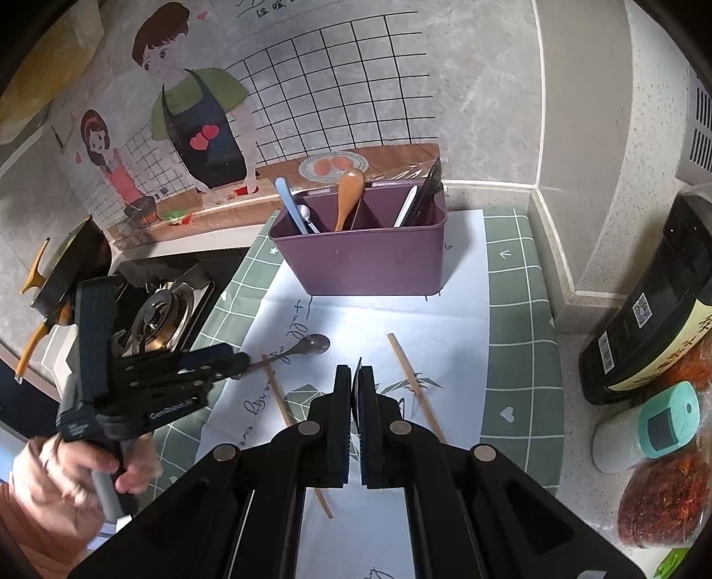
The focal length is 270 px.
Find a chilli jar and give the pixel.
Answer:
(658,503)

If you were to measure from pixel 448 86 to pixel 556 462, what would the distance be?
417mm

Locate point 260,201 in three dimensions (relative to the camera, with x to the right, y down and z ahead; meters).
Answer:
(-0.178, -0.190, 0.470)

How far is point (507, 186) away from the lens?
1.072ft

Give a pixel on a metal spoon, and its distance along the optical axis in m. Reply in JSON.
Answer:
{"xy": [311, 344], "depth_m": 0.317}

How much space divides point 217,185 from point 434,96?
43.1 cm

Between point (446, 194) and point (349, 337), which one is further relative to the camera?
point (446, 194)

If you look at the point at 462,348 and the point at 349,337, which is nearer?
the point at 462,348

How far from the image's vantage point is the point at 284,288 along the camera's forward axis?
38.1 cm

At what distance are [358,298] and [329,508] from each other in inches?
9.54

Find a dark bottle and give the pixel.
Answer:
(645, 311)

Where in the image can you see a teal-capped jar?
(645,427)

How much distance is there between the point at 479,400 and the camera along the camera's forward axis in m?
0.23

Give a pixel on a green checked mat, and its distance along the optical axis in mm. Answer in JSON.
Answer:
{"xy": [516, 311], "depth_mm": 259}

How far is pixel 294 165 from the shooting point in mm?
402

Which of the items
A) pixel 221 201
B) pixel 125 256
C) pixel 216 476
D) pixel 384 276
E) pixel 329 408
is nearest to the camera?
pixel 216 476

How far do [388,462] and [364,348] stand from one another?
22.7cm

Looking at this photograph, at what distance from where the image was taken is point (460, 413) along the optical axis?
0.23m

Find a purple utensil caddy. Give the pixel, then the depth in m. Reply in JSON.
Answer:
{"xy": [369, 258], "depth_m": 0.281}

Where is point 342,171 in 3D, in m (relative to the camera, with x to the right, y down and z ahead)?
(-0.019, -0.205, 0.394)

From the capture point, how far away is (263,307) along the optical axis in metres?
0.37

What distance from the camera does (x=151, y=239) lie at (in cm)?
66.5

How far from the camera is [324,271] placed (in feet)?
1.03
